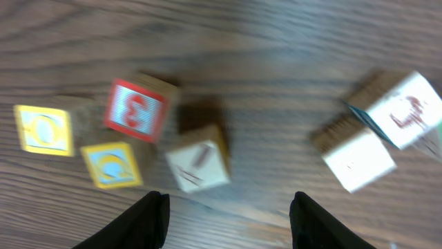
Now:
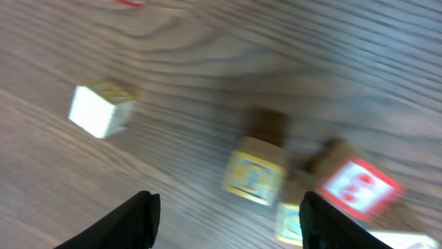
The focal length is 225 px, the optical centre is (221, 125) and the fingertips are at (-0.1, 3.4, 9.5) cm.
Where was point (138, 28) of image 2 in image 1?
out of view
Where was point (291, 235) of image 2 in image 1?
[105, 180]
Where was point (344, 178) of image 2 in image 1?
[121, 104]
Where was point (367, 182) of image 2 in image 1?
[140, 103]
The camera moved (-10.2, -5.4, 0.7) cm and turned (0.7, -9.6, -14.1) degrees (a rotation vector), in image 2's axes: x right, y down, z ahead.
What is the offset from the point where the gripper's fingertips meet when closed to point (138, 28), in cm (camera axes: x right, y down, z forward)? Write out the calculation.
Same point in image 1: out of view, so can't triangulate
Estimated depth ≈ 16.7 cm
Right of the camera = (x − centre x) × depth / focal length = (138 − 221) × 16.7 / 225 = -6.2 cm
Down from the camera = (y − centre y) × depth / focal length = (28 − 125) × 16.7 / 225 = -7.2 cm
From the fingertips = (right, down, depth) − fingertips = (-6.2, -7.2, 16.7) − (-0.1, 3.4, 9.5) = (-6.1, -10.6, 7.2) cm
Between the fingers? no
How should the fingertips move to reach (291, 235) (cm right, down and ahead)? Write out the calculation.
Same point in image 1: (105, 180)
Lens distortion: small
With the camera's turn undone = (105, 180) rotated by (-0.7, 9.6, 14.1) degrees = (140, 155)
Parallax in x = 140 − 291 = -151 px
Pixels from centre = 140 − 221 = -81 px
Depth = (focal length × move right − pixels from centre × move ahead) / parallax = (225 × (-10.2) − (-81) × 0.7) / (-151) = (-2295 − (-56.7)) / (-151) = -2238.3 / (-151) = 14.8 cm
Right of the camera = (x − centre x) × depth / focal length = (291 − 221) × 14.8 / 225 = 4.6 cm
Down from the camera = (y − centre y) × depth / focal length = (235 − 125) × 14.8 / 225 = 7.2 cm
From the fingertips = (right, down, depth) − fingertips = (4.6, 7.2, 14.8) − (-0.1, 3.4, 9.5) = (4.7, 3.8, 5.3) cm
Between the fingers? no
